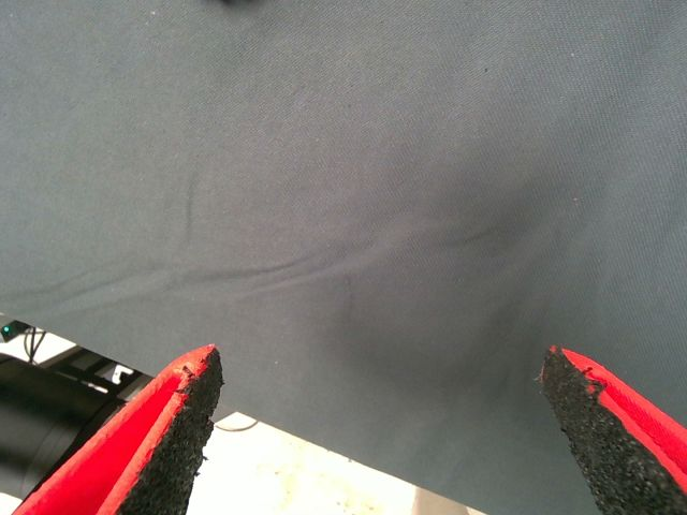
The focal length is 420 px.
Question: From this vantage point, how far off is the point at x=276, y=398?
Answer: 20.5 cm

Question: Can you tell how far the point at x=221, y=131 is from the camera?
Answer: 16.2 cm

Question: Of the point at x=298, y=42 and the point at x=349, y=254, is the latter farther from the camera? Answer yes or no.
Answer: yes

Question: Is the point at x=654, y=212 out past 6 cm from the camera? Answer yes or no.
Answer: yes

